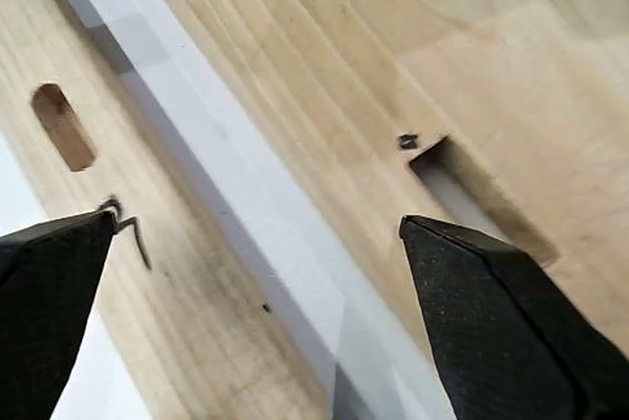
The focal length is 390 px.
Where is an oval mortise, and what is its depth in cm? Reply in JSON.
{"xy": [56, 116], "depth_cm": 12.9}
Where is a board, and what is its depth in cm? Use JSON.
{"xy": [236, 403], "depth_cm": 10.3}
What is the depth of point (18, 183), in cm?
14.3
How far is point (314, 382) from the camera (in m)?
0.11
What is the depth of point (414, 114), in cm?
11.9
